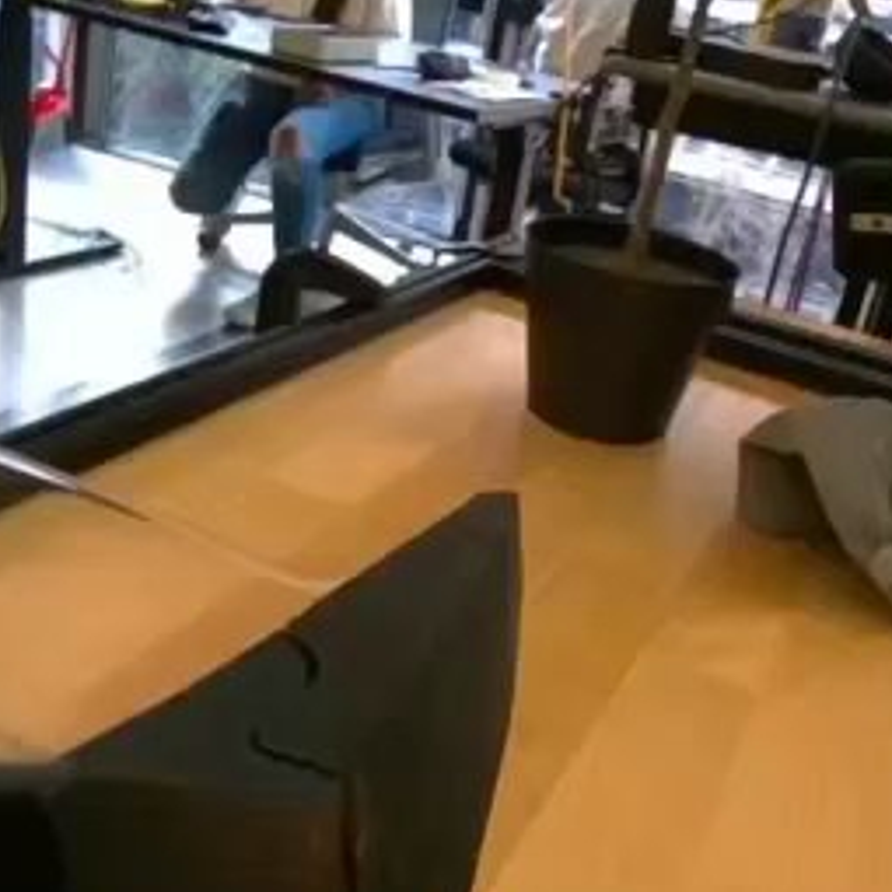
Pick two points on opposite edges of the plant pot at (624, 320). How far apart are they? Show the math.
Physical size ≈ 9.3 cm
Edges: (529, 330), (708, 330)
Size in pixels = 708 − 529 = 179 px
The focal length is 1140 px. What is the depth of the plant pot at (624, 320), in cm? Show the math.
Depth = focal length × physical size ÷ size in pixels = 1140 × 9.3 ÷ 179 = 59.2 cm
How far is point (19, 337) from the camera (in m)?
2.395
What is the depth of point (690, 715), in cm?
38.8
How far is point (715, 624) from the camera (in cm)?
44.6
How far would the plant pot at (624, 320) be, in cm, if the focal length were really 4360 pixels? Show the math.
Depth = focal length × physical size ÷ size in pixels = 4360 × 9.3 ÷ 179 = 226.5 cm
